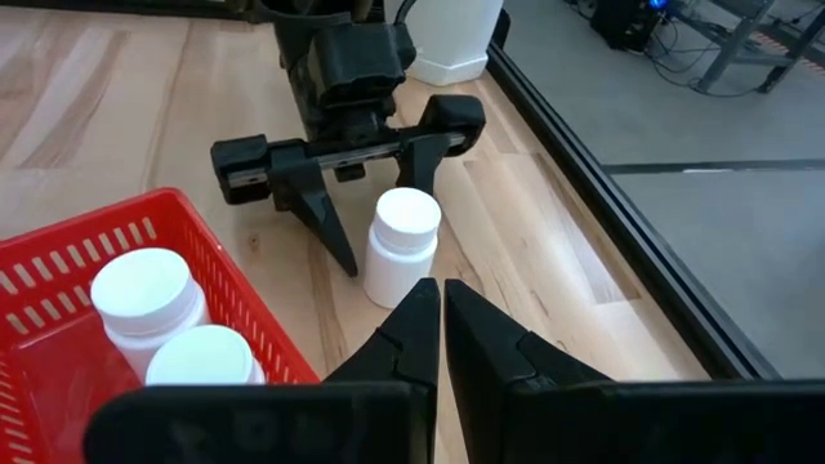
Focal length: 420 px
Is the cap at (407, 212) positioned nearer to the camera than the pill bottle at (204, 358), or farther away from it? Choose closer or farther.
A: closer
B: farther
B: farther
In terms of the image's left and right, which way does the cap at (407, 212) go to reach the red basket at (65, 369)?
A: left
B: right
A: left
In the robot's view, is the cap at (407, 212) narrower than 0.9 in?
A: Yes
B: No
B: No
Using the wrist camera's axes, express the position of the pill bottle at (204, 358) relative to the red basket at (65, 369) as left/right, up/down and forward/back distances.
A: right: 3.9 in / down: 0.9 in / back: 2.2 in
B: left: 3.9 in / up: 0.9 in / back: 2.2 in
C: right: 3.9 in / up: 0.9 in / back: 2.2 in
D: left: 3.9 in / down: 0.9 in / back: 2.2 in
C: right: 3.9 in / up: 0.9 in / back: 2.2 in
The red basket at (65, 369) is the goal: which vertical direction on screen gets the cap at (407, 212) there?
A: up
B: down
B: down
